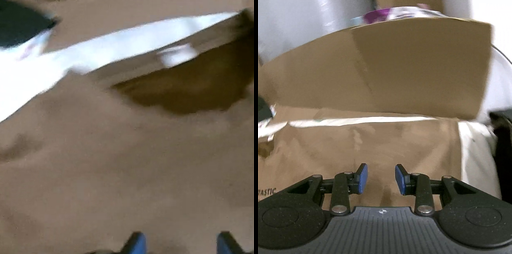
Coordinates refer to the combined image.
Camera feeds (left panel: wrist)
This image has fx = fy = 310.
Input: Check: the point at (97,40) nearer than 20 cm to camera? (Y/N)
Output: N
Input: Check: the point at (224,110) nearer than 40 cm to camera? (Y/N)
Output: Y
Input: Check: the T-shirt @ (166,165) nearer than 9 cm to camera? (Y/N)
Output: N
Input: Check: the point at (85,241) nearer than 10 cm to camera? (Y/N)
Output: N
